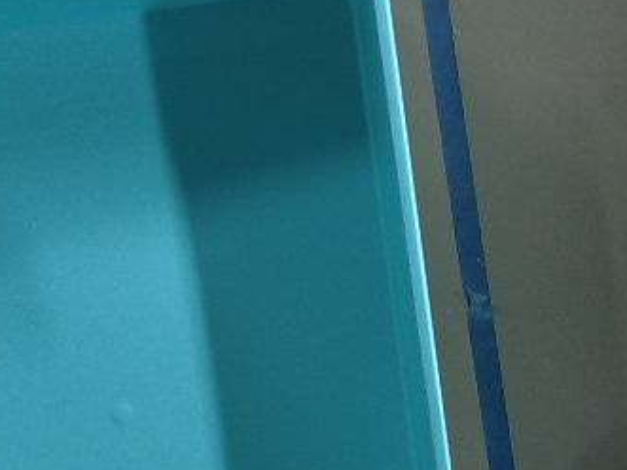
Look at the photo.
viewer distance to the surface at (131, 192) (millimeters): 343
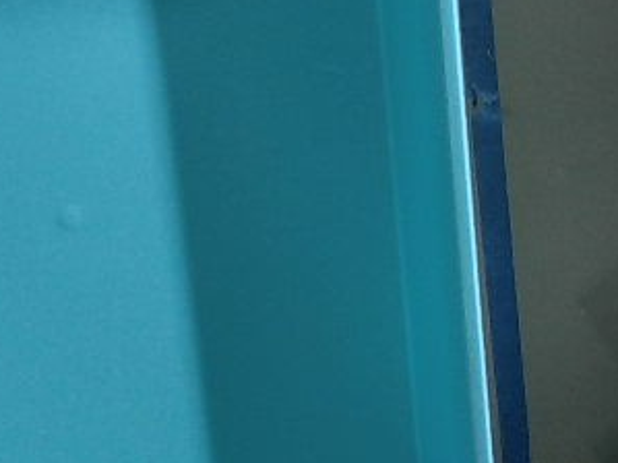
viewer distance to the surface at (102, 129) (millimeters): 317
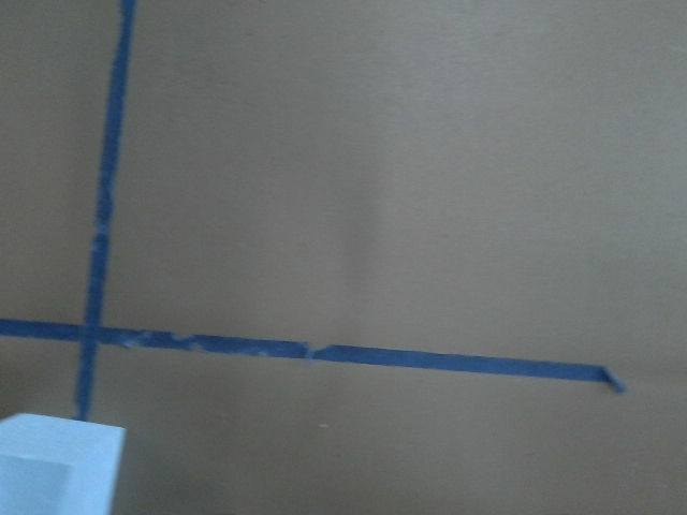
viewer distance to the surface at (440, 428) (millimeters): 293
